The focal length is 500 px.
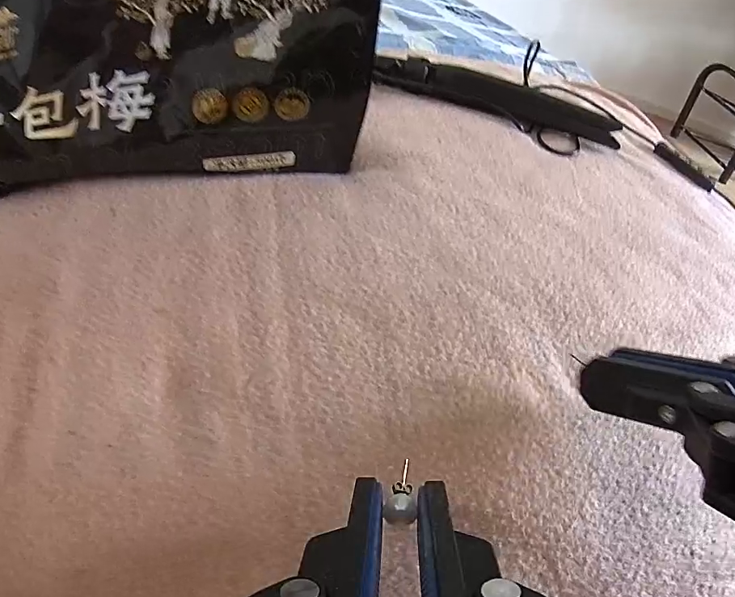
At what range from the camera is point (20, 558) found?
0.333ft

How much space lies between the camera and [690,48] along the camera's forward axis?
1.546 meters

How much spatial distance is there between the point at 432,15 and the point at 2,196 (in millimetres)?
725

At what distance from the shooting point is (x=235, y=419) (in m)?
0.148

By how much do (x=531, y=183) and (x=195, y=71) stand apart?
20.5cm

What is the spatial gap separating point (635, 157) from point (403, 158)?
0.235 metres

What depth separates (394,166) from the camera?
278 mm

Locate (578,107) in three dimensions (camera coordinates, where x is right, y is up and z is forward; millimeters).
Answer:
(169, 163, 366)

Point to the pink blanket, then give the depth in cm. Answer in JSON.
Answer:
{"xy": [249, 360], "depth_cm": 16.5}

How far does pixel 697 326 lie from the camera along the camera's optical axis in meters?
0.224

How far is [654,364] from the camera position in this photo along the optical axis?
142 millimetres

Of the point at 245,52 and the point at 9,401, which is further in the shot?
the point at 245,52

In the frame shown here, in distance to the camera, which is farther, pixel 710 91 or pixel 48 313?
pixel 710 91

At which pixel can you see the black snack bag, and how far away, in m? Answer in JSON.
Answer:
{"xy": [160, 45], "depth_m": 0.198}

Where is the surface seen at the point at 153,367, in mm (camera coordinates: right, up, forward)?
(-73, -21, 157)

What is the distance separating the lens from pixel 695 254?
0.281 metres

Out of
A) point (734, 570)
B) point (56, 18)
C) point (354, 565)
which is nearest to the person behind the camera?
point (354, 565)

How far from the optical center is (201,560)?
0.114 metres

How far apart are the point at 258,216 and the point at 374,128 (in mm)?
127
